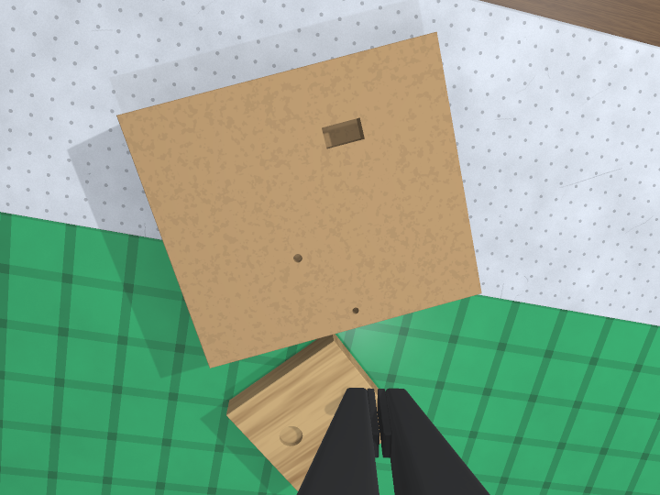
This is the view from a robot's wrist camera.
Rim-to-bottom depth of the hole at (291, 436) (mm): 4 millimeters
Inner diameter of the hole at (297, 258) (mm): 6 millimeters
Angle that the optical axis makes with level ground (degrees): 74 deg
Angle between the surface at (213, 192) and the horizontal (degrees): 0 deg
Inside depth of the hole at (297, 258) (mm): 4 millimeters
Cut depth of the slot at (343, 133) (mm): 16 millimeters
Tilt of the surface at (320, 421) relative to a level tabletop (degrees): 0 deg
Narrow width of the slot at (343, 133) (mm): 14 millimeters
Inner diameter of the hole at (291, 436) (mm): 19 millimeters
